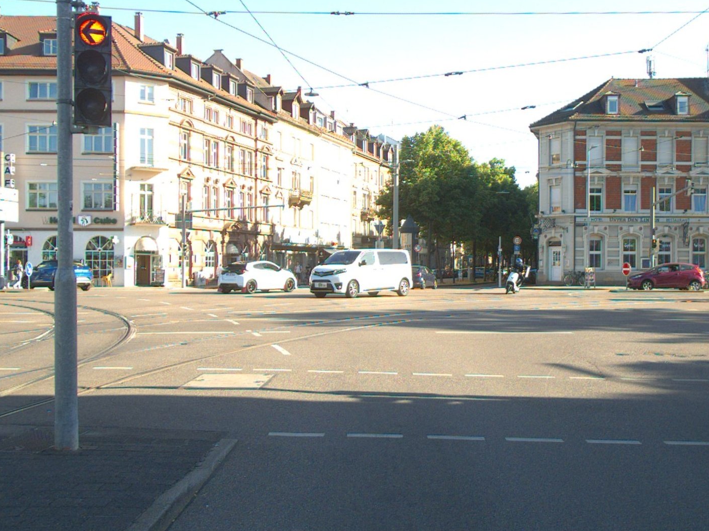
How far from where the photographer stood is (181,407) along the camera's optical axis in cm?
808

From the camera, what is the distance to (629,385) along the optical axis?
9961mm

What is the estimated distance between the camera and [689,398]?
8.99 m

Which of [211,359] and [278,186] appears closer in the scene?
[211,359]

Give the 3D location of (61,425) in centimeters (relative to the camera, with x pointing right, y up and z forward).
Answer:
(-253, -133, 725)

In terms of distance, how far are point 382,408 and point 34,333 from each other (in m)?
10.4

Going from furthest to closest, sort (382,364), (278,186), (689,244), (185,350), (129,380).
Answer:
(278,186), (689,244), (185,350), (382,364), (129,380)

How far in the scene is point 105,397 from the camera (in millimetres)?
8686

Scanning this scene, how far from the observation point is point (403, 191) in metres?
69.2

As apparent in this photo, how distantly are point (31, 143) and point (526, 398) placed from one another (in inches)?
2221

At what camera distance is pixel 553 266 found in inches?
2311

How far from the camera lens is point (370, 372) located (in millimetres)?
10709

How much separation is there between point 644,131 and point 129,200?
36.6 m

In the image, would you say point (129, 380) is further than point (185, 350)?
No

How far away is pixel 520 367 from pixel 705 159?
51.4 m

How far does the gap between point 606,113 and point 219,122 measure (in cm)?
3089

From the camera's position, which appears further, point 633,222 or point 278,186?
point 278,186

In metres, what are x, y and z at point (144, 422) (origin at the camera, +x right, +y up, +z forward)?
(-1.86, -1.33, 7.36)

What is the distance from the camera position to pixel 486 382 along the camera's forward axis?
33.1 feet

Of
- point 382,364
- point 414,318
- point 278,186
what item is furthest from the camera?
point 278,186

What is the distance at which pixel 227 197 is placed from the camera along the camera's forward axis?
227 ft

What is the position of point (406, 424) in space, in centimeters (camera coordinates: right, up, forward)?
(48, -139, 746)

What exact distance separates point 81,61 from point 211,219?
200 feet
